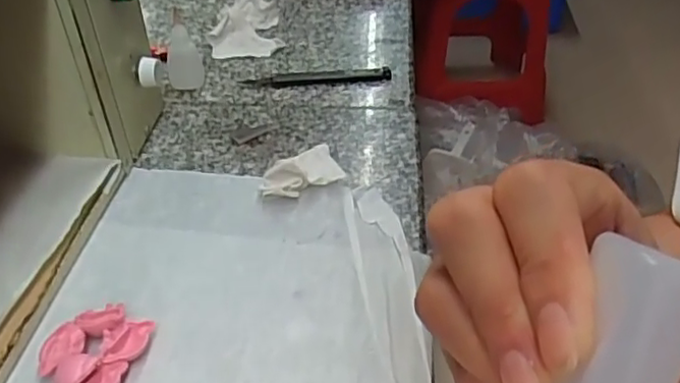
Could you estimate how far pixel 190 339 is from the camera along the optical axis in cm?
43.0

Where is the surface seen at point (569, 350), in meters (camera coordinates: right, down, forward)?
(0.045, 0.031, 0.127)

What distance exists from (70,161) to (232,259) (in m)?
0.169

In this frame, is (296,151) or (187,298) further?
(296,151)

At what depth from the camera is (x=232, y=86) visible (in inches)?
26.87

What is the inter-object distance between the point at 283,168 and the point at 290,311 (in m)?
0.136

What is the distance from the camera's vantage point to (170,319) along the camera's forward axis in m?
0.442

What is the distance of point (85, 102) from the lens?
0.510 m

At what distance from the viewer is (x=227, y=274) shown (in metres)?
0.473

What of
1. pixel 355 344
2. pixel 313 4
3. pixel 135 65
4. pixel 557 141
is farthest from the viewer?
pixel 557 141

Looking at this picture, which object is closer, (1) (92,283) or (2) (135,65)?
(1) (92,283)

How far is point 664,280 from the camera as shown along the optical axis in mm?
122

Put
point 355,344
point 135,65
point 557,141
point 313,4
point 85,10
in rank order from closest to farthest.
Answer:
point 355,344
point 85,10
point 135,65
point 313,4
point 557,141

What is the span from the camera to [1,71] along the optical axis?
0.486 m

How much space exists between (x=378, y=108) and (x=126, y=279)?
0.295 meters

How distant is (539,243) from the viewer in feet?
0.450

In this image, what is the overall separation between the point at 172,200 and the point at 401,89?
0.873 ft

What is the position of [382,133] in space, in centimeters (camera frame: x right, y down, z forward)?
(4.0, -5.4, 60.6)

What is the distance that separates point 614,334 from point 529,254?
23 millimetres

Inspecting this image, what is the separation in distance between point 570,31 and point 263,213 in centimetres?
235.4

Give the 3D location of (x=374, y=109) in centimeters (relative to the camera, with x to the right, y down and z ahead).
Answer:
(3.4, -8.1, 64.0)

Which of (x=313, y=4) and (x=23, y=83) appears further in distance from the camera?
(x=313, y=4)

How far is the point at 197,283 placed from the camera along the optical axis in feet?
1.539
